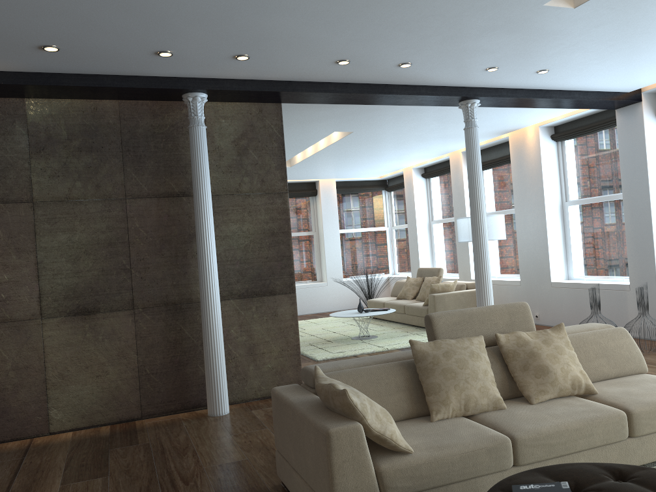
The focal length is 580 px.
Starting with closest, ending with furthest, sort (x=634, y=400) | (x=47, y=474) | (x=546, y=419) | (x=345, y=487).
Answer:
(x=345, y=487), (x=546, y=419), (x=634, y=400), (x=47, y=474)

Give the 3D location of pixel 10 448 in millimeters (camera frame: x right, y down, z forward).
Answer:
(-2570, 1636, 4692)

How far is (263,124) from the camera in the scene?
18.8 ft

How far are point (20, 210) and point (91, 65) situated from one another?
141 cm

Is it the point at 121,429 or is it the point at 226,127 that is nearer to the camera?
the point at 121,429

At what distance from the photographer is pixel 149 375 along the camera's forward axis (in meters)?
5.26

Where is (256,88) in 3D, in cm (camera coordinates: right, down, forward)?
(-65, -143, 526)

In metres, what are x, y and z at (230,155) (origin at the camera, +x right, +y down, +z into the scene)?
(-0.94, -0.88, 5.59)

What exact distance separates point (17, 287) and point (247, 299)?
1.99 m

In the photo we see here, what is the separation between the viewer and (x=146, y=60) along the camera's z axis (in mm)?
4560

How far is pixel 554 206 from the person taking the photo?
8652 mm

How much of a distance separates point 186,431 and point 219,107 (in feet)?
9.75

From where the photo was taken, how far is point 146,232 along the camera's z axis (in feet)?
17.4

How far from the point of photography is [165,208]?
536 cm

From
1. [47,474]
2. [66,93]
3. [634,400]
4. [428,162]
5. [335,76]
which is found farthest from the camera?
[428,162]

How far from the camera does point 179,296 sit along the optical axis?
5.38 metres

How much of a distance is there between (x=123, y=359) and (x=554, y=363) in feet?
11.9

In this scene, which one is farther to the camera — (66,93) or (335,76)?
(335,76)

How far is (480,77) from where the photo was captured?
5.75m

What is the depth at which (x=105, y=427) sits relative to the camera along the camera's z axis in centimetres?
507

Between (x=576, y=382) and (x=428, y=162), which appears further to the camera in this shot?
(x=428, y=162)

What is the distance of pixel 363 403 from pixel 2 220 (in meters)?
3.74

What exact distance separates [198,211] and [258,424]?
1923 mm
